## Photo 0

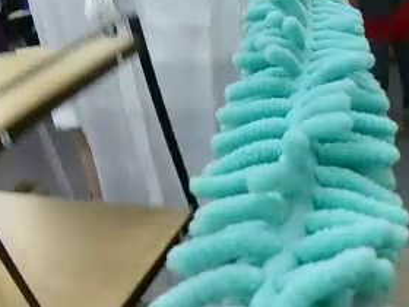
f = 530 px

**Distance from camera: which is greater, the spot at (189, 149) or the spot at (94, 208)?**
the spot at (189, 149)

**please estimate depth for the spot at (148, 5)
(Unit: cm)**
~63.0 cm

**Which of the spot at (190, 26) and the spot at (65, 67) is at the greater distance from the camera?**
the spot at (190, 26)

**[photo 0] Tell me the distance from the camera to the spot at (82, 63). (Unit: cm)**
~38.7 cm

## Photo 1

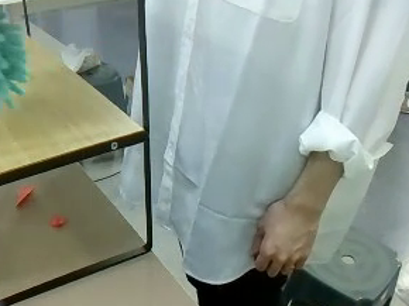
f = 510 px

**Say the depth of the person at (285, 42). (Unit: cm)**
~57.1 cm

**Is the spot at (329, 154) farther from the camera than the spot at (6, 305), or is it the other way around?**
the spot at (329, 154)

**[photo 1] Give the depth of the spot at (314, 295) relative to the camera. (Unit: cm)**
~119.0 cm

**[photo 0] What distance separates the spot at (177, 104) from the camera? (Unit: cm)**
~67.0 cm

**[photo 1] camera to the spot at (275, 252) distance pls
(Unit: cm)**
~63.3 cm

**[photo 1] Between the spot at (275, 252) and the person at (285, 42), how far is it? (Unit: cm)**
~25.5 cm

